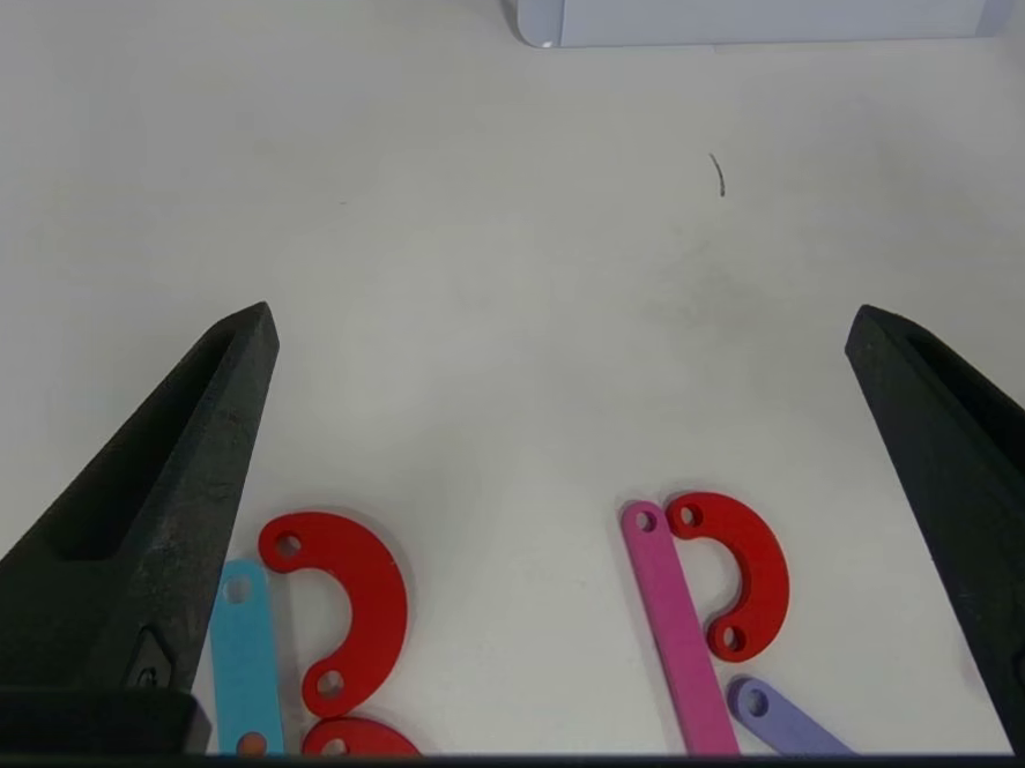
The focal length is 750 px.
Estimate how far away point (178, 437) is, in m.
0.09
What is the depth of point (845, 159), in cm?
41.8
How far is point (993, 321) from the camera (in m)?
0.40
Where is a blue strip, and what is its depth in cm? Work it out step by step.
Pixel: (243, 642)
Edges: (237, 560), (250, 734)
Span in the image = sqrt((250 - 237)^2 + (734 - 560)^2) = 174 px
Physical span ≈ 5.6 cm
Depth = focal length * physical span / span in the image = 750 * 5.6 / 174 = 24.1 cm
